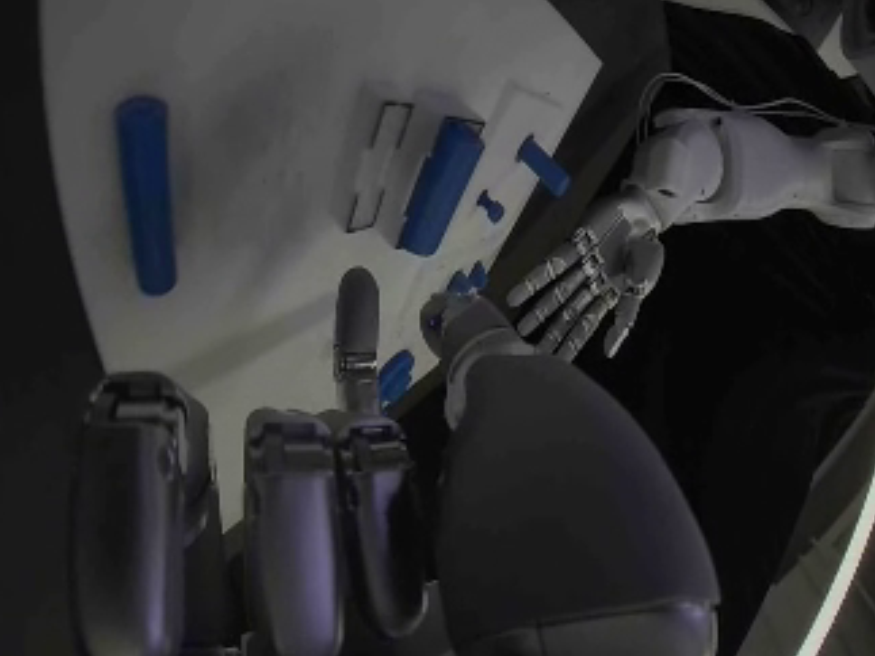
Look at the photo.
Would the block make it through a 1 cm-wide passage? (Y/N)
N.
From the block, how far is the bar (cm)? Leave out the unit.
13.5
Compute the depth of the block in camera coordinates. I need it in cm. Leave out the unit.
17.8
